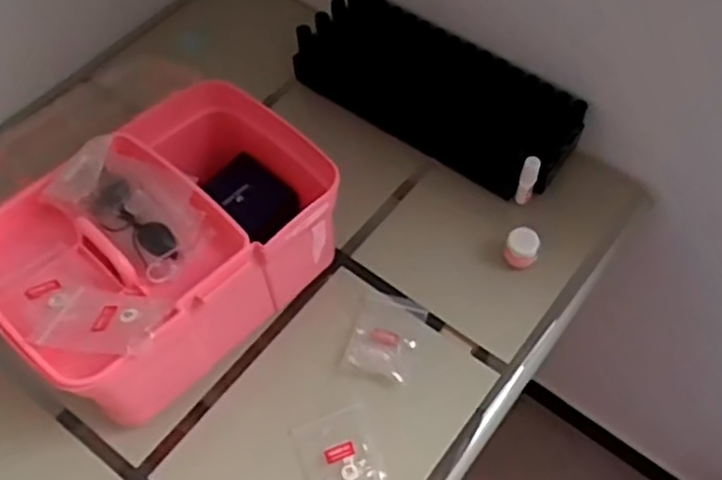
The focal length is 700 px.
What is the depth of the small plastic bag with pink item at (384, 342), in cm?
72.7
